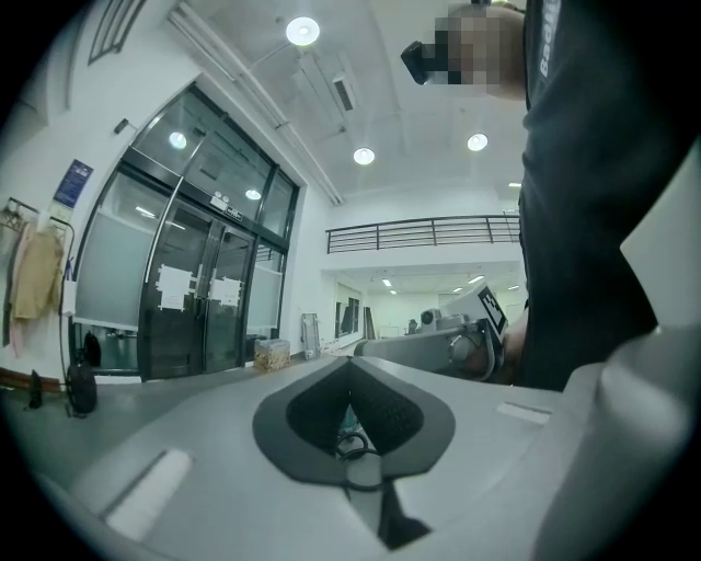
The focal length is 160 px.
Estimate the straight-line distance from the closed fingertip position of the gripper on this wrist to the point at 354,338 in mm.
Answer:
6969

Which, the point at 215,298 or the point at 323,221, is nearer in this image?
the point at 215,298

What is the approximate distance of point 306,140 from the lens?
351.1 centimetres

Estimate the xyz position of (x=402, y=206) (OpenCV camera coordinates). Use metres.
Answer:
(1.413, -1.989, 4.219)

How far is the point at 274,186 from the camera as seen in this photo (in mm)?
3627

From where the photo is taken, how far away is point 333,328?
201.22 inches

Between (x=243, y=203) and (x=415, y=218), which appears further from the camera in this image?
(x=415, y=218)

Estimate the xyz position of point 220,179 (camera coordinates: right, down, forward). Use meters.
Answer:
(-2.341, -1.796, 2.245)

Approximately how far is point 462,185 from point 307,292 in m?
5.12

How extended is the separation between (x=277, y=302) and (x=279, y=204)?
2485mm

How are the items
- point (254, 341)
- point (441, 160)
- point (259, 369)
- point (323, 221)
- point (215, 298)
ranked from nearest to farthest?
1. point (215, 298)
2. point (259, 369)
3. point (254, 341)
4. point (441, 160)
5. point (323, 221)

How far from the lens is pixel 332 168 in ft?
14.54

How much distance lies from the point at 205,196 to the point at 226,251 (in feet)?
3.13

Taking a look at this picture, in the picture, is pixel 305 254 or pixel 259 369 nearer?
pixel 259 369

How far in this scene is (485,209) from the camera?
127.65 inches

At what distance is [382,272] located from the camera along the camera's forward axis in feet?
14.59

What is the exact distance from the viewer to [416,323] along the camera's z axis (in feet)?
22.68

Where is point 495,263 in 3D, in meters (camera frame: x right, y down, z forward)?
(3.015, -0.320, 2.798)

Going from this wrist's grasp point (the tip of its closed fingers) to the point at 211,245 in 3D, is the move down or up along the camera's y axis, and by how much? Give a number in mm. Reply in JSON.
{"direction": "up", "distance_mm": 573}

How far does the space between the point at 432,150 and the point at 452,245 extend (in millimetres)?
2548

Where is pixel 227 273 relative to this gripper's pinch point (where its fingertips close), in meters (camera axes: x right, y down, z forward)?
(-2.080, -0.145, 2.285)

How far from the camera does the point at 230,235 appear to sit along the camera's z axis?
8.048 ft

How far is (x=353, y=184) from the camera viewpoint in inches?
196.91

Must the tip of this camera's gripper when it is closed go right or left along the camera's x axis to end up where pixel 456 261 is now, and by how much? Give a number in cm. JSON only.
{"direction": "right", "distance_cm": 218.1}

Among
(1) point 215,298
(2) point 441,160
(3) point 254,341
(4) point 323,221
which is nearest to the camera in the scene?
(1) point 215,298

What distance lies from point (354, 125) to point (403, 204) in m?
2.38

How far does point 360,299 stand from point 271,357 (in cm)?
543.9
